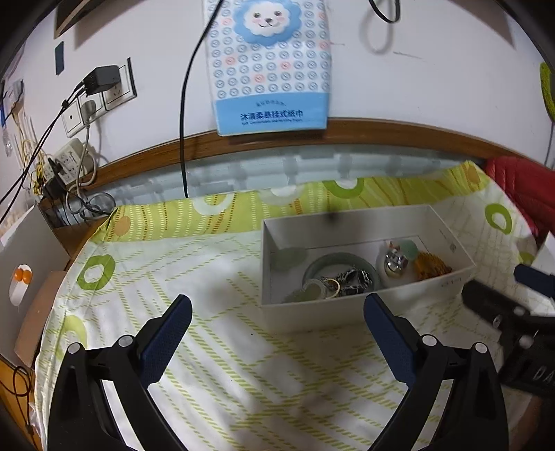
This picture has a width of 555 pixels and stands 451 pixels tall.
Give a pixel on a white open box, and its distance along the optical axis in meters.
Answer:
(347,309), 0.139 meters

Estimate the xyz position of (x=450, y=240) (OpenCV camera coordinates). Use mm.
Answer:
(174, 5, 163)

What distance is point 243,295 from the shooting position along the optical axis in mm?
190

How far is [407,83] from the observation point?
0.790 feet

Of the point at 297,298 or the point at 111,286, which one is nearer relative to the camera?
the point at 297,298

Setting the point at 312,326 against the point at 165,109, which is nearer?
the point at 312,326

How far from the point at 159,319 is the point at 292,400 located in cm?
10.5

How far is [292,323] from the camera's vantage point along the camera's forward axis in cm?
14.7

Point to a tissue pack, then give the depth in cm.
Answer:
[270,65], 19.1 cm

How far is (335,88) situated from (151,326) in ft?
1.195

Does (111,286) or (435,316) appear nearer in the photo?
(435,316)

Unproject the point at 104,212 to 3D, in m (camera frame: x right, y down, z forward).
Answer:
(-0.416, -0.056, 0.384)

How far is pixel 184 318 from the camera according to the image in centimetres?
9.6

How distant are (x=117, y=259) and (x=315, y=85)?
342 mm

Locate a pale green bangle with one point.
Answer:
(338, 265)

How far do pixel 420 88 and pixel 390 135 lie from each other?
0.414ft

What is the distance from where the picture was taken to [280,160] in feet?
1.174

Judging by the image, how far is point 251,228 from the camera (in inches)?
10.35

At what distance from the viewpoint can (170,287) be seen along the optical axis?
201 mm

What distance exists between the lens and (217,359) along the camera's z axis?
14.4cm
